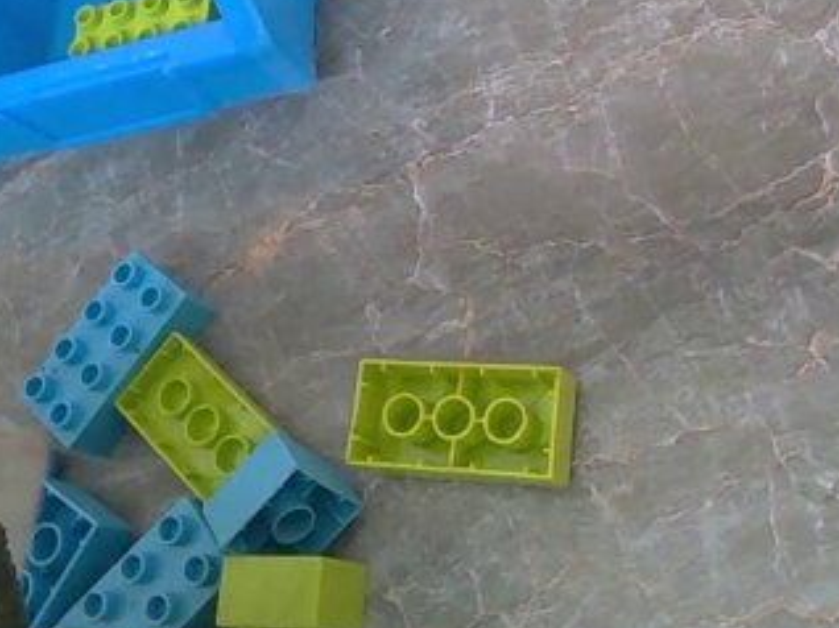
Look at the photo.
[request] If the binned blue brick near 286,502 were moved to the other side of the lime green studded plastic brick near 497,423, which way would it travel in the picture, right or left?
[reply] right
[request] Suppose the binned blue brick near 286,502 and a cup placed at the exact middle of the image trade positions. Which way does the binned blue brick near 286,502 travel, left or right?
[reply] right
